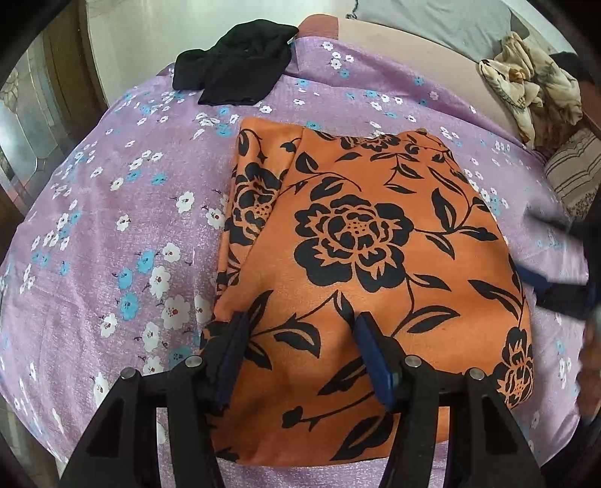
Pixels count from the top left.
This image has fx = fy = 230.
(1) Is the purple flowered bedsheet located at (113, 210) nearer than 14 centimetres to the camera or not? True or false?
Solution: false
